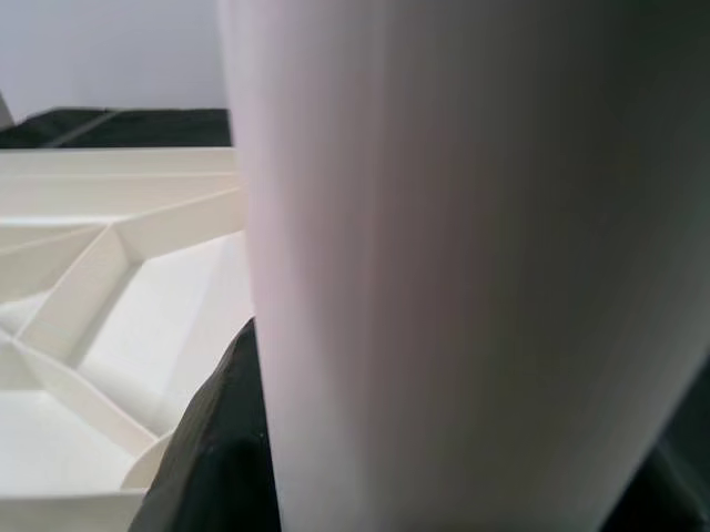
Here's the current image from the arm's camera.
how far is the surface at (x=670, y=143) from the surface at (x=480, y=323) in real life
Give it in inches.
Approximately 1 inch.
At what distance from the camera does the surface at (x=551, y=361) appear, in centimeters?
Roughly 5 centimeters from the viewpoint.
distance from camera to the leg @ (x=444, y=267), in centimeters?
Close to 5 centimeters.
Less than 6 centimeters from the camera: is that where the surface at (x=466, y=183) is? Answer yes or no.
Yes.
